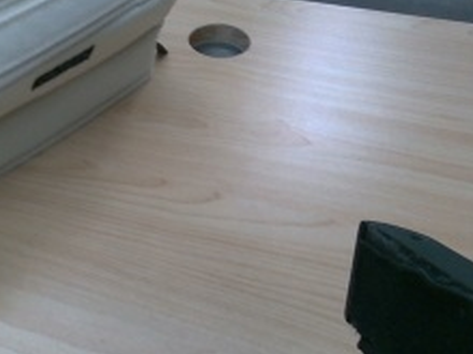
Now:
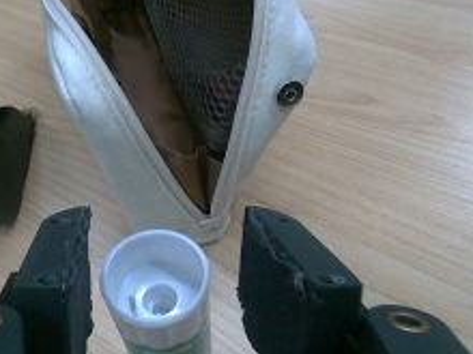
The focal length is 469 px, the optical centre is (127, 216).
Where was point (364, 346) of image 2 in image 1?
on the gripper
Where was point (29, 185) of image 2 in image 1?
out of view
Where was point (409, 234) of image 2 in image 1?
[54, 270]
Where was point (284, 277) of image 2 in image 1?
on the gripper
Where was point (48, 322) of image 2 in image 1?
on the gripper
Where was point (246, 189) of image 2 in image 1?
out of view
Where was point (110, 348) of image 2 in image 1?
out of view
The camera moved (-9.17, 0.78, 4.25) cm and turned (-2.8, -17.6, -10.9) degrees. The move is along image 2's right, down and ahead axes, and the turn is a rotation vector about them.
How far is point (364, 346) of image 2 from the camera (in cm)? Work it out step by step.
Match in image 1: it moves with the camera, so can't triangulate
Estimated depth ~ 7.0 cm
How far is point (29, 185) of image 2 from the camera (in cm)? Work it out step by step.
Match in image 1: out of view, so can't triangulate
Estimated depth ~ 26.3 cm
